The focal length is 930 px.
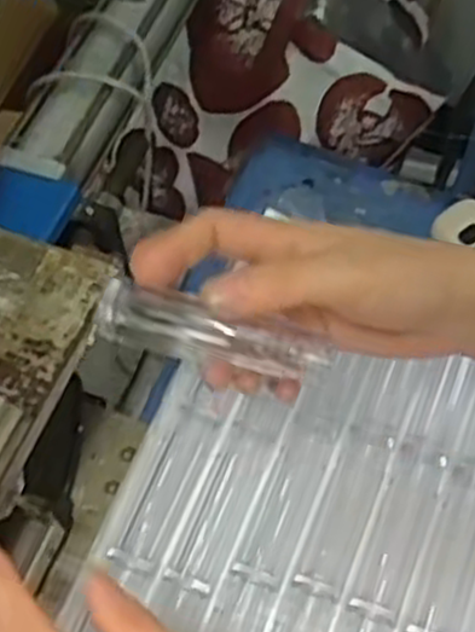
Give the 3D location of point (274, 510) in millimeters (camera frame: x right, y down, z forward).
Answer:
(19, 100, 478)

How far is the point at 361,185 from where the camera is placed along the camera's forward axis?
65.1 centimetres

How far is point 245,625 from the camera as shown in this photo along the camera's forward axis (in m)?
0.446

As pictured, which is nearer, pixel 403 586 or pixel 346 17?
pixel 403 586

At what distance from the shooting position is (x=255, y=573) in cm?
45.9

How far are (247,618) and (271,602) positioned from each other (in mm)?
14

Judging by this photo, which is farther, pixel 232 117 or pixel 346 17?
pixel 346 17

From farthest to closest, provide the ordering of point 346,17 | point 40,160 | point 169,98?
point 346,17
point 169,98
point 40,160

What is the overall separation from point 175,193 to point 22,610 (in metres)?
0.562

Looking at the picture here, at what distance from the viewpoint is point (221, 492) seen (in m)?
0.484

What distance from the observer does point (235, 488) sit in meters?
0.484

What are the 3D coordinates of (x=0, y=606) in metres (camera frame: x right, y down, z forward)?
(-0.076, 0.092, 0.294)

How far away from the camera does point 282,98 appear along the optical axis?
2.398 ft

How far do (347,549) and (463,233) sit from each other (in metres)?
0.247

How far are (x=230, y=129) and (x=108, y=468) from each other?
14.01 inches

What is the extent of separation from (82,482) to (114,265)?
0.130 m

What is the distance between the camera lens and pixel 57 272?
1.407ft

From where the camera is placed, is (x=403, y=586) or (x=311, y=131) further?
(x=311, y=131)

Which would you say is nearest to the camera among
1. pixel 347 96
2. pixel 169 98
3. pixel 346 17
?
pixel 347 96

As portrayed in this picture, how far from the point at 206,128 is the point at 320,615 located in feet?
1.467

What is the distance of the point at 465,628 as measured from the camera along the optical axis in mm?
451

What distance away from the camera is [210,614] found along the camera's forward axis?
449 mm

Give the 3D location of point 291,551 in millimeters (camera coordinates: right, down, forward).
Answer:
(27, 118, 466)
